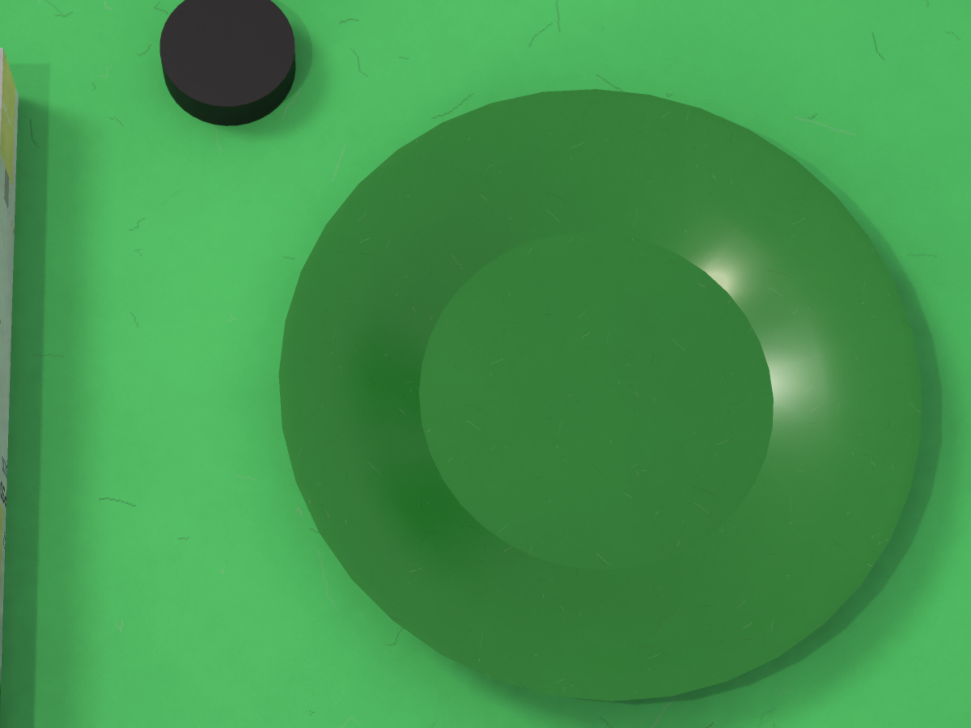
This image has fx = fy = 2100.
From this vantage point, how far off is the cap at (228, 59)? No need to be exact. Answer in a sentence. In this image, the depth of the cap at (228, 59) is roughly 577 millimeters.
Distance between the cap at (228, 59) and the plate at (600, 395) please
No need to be exact. Answer in a sentence. The vector from the cap at (228, 59) to the plate at (600, 395) has a length of 138 millimeters.
Where along the depth axis is the plate at (600, 395), counting from the camera? No need to be exact. Answer in a sentence. From where the picture was taken, the plate at (600, 395) is about 561 millimeters away.
